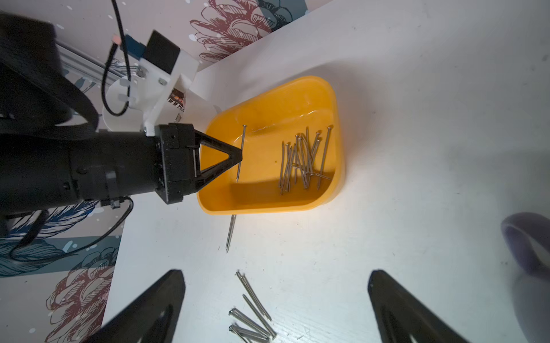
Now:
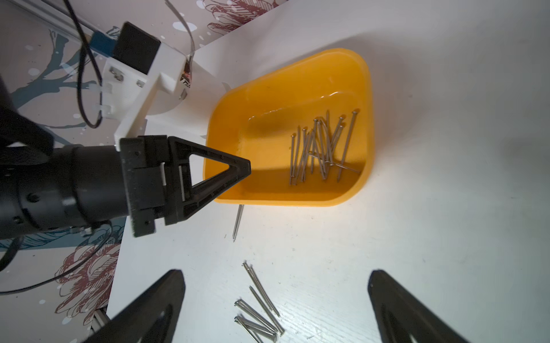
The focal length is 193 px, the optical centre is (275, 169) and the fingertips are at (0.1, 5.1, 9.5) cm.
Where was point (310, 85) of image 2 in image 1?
[290, 105]
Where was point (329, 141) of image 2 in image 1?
[309, 154]
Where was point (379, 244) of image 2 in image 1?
[356, 243]
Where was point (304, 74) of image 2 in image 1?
[284, 97]
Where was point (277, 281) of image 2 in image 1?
[268, 286]
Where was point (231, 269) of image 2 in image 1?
[225, 279]
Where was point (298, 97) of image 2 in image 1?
[281, 117]
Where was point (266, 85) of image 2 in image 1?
[252, 107]
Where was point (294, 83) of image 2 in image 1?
[276, 105]
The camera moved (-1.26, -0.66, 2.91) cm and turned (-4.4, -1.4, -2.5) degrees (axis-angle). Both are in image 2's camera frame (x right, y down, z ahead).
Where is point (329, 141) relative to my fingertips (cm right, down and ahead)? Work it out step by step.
Same point in image 1: (309, 154)
Lens distortion: small
Without the rotation = (309, 154) rotated by (4.4, 1.4, 2.5) degrees = (315, 140)
Shift in x = 315 − 329 = -14 px
Pixels from centre = 315 − 275 = 40 px
Depth = (focal length × move right − pixels from centre × move ahead) / shift = (193 × (-1.26) − 40 × 2.91) / (-14) = (-243.18 − 116.4) / (-14) = -359.58 / (-14) = 25.7 cm
Right of the camera ≈ 7.2 cm
Down from the camera ≈ -3.4 cm
From the fingertips = (right, down, depth) − fingertips = (7.2, -3.4, 25.7) − (0.1, 5.1, 9.5) = (7.1, -8.5, 16.2) cm
Is that point where the fingertips would close? no
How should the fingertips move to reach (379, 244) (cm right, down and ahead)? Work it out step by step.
Same point in image 1: (356, 243)
Lens distortion: small
Without the rotation = (356, 243) rotated by (4.4, 1.4, 2.5) degrees = (356, 231)
Shift in x = 356 − 379 = -23 px
Pixels from centre = 356 − 275 = 81 px
Depth = (focal length × move right − pixels from centre × move ahead) / shift = (193 × (-1.26) − 81 × 2.91) / (-23) = (-243.18 − 235.71) / (-23) = -478.89 / (-23) = 20.8 cm
Right of the camera ≈ 11.2 cm
Down from the camera ≈ 7.6 cm
From the fingertips = (right, down, depth) − fingertips = (11.2, 7.6, 20.8) − (0.1, 5.1, 9.5) = (11.1, 2.5, 11.3) cm
Is that point where the fingertips would close? no
